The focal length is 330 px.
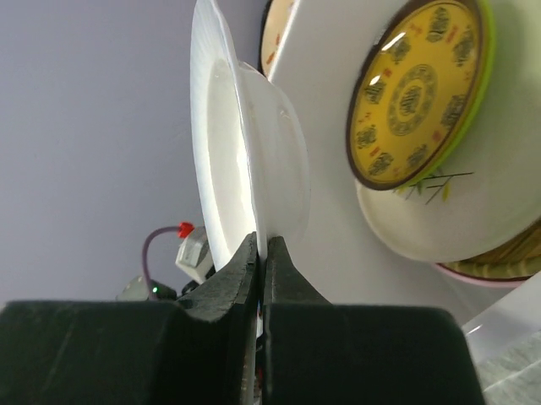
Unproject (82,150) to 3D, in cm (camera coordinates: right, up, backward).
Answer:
(-42.1, 10.9, -71.2)

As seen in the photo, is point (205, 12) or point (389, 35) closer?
point (205, 12)

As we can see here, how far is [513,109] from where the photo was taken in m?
0.18

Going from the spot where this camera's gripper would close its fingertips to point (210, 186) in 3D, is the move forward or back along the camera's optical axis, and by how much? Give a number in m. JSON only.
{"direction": "forward", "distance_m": 0.109}

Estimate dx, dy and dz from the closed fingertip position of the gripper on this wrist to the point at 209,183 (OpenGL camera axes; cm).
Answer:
(-4.8, 3.2, -11.0)

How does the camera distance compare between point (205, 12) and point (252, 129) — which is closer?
point (252, 129)

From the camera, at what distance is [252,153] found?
12.7 centimetres

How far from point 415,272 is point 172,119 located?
647mm

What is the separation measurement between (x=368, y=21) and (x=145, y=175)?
0.63 metres

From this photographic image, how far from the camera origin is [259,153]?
0.438 feet

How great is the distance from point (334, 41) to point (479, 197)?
0.18 m

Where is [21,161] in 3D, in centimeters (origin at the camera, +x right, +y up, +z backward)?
(-52.6, 8.1, -67.6)

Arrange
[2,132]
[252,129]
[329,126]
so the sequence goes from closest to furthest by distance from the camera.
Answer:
[252,129]
[329,126]
[2,132]

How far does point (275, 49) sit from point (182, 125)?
0.27 metres

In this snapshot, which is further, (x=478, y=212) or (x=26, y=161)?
(x=26, y=161)

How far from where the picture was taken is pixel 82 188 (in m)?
0.73

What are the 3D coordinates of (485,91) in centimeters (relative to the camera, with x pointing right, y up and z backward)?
(12.8, 6.7, -20.1)

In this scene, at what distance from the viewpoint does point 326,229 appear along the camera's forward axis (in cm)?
29.8

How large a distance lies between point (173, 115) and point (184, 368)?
0.79 meters

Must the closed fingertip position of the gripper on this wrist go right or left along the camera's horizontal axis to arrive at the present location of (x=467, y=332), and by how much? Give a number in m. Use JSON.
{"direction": "right", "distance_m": 0.079}

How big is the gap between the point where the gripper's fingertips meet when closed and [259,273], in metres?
0.05

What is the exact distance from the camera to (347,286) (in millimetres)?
256

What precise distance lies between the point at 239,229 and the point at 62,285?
0.75 m

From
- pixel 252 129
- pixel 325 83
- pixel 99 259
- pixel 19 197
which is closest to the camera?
pixel 252 129

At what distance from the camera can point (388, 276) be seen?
0.28 meters

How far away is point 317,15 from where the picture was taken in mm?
280

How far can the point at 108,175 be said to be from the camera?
29.40 inches
